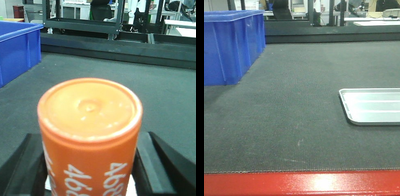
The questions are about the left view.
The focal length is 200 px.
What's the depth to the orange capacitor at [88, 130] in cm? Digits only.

7.3

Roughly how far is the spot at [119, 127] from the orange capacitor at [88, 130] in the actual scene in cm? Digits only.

1.2

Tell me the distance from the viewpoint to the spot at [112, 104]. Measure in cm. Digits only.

8.5

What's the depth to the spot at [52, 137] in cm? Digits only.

7.3

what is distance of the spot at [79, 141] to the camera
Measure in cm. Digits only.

7.1

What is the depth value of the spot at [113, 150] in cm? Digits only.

7.5

